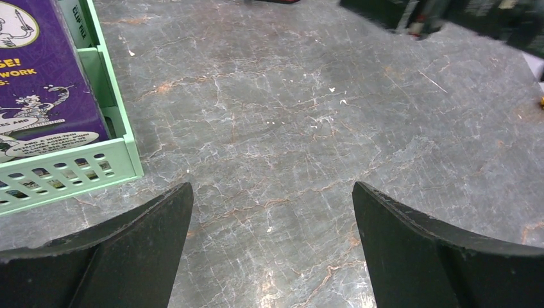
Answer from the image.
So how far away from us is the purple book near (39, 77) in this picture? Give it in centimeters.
It's about 13.2 centimeters away.
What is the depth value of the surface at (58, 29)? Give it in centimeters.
I'd estimate 11.7 centimeters.
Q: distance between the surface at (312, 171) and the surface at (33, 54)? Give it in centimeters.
Approximately 27.9 centimeters.
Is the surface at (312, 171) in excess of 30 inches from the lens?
no
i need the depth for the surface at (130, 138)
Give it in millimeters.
It's roughly 198 millimeters from the lens.
